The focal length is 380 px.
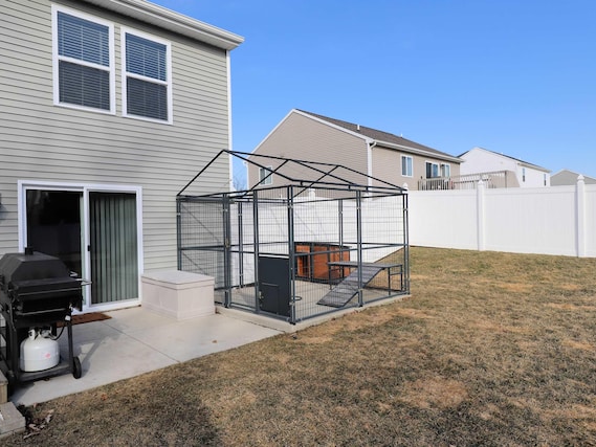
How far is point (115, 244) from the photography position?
659 cm

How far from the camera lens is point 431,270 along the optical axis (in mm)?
10254

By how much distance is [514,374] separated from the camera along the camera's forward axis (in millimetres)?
3846

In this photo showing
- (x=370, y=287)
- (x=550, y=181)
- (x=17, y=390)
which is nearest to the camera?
(x=17, y=390)

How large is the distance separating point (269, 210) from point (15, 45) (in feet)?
19.1

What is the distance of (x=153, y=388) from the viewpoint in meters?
3.52

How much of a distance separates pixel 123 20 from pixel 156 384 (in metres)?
6.11

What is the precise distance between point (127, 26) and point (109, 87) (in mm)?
1165

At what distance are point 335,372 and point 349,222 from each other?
7.36 m

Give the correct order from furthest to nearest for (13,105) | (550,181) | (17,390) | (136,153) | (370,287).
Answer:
(550,181) → (370,287) → (136,153) → (13,105) → (17,390)

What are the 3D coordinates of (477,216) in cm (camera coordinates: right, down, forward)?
(554, -23, 1208)

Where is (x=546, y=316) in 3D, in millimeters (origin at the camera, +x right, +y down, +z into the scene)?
(3800, 1430, 6015)

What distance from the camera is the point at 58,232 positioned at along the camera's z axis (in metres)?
5.94

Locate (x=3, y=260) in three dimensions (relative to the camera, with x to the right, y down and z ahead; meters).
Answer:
(-3.19, 0.40, 4.04)

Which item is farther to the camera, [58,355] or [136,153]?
[136,153]

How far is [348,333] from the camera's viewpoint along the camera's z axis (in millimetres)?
5214

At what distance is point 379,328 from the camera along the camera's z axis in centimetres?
545

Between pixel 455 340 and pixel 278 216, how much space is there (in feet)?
18.2

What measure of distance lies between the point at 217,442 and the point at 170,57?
681 centimetres

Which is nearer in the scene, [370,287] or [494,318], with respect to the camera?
[494,318]

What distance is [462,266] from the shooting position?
34.1 ft

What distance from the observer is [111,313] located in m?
6.34

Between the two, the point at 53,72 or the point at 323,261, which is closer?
the point at 53,72
